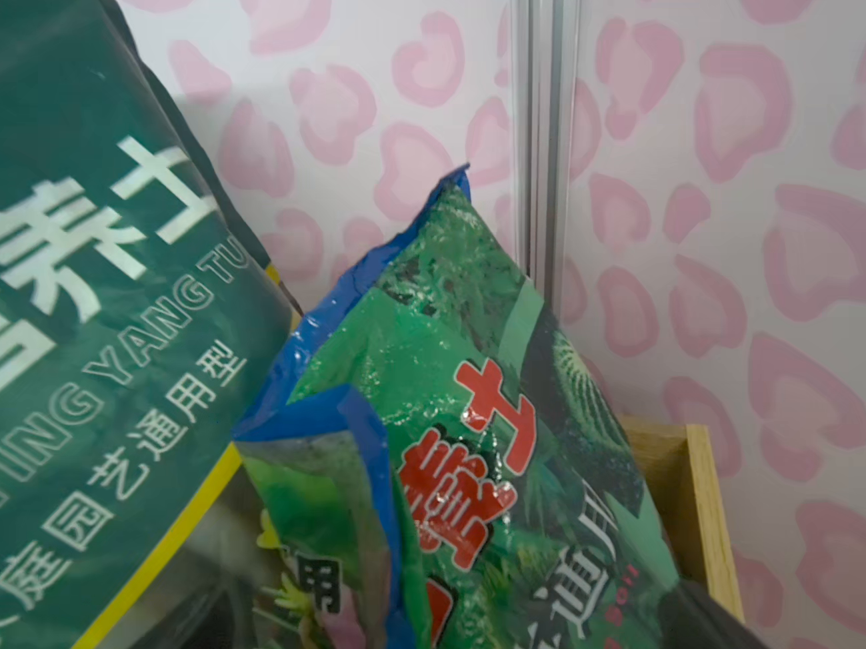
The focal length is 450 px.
| the yellow-green fertilizer bag @ (534, 566) left-right relation to gripper | Right |
| depth reading for the yellow-green fertilizer bag @ (534, 566) | 13.2cm |
